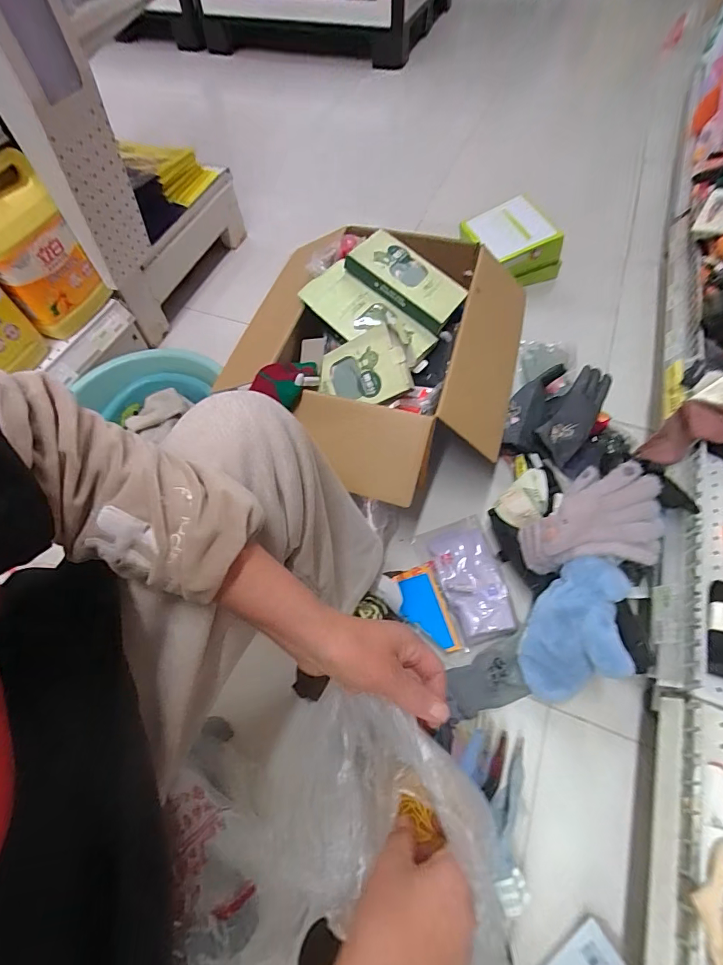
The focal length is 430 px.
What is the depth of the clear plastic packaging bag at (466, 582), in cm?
74.9
